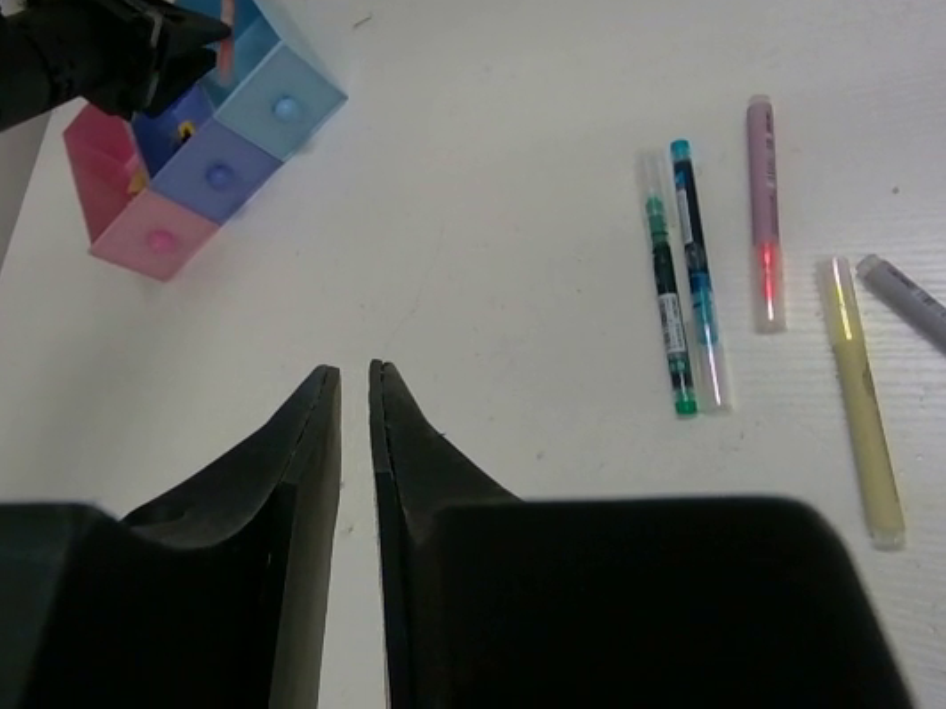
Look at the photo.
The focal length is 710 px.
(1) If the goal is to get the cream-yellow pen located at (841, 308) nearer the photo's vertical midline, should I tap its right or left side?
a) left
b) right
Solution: b) right
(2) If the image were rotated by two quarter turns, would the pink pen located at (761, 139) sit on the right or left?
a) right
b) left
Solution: b) left
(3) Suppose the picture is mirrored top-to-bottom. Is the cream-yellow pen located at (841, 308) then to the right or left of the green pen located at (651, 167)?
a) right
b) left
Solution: a) right
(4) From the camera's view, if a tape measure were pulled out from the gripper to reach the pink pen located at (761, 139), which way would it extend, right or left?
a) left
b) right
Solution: b) right
